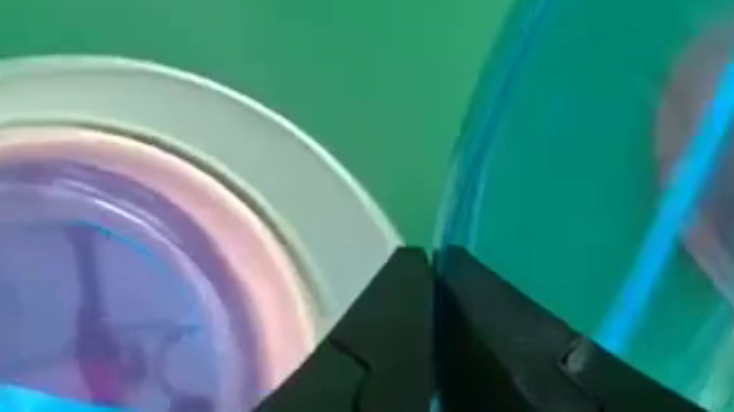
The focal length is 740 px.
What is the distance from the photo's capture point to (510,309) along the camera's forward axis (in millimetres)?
84

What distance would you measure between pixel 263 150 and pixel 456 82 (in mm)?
89

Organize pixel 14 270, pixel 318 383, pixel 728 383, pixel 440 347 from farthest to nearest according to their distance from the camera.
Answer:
pixel 728 383 → pixel 14 270 → pixel 440 347 → pixel 318 383

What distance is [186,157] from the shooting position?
255 millimetres

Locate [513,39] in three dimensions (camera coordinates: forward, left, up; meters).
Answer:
(0.313, -0.063, 0.072)

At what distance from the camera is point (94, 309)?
0.801 feet

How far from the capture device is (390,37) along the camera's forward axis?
1.004 feet

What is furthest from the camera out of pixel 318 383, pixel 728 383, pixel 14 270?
pixel 728 383

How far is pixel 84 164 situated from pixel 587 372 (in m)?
0.214

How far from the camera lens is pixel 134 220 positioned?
0.247 metres

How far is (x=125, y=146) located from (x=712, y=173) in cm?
23.2

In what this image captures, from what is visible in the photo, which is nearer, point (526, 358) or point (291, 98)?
point (526, 358)

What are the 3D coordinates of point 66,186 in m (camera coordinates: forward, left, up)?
(0.248, 0.102, 0.007)

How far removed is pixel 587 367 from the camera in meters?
0.070

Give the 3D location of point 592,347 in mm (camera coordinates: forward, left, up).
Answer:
(74, -22, -14)

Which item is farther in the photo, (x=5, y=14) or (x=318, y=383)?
(x=5, y=14)

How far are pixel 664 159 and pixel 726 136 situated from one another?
0.030 meters

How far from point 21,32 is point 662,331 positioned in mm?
279

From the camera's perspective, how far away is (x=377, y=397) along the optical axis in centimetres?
6.4

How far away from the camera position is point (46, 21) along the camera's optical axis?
289 millimetres

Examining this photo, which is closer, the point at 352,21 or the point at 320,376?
the point at 320,376

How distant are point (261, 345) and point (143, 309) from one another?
0.042m

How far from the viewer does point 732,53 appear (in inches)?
12.61
